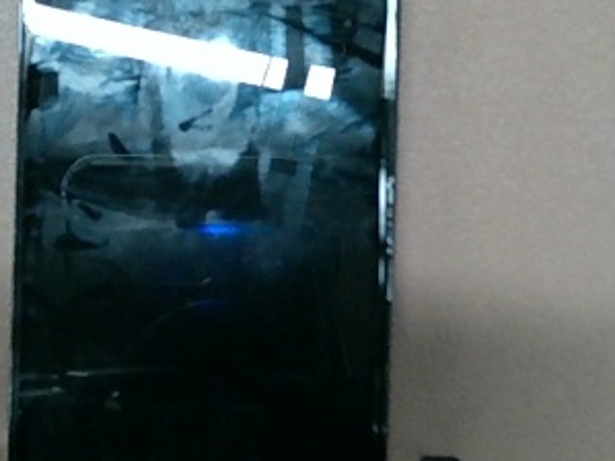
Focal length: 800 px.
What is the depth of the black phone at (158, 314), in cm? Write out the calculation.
Real size ≈ 7.0 cm
Endpoints: (15, 311), (387, 320)
Size in pixels = √((387 - 15)² + (320 - 311)²) = 372 px
Distance = focal length × real size / size in pixels = 800 × 7.0 / 372 = 15.1 cm
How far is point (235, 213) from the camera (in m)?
0.149
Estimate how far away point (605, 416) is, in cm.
16.3
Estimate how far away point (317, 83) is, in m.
0.149
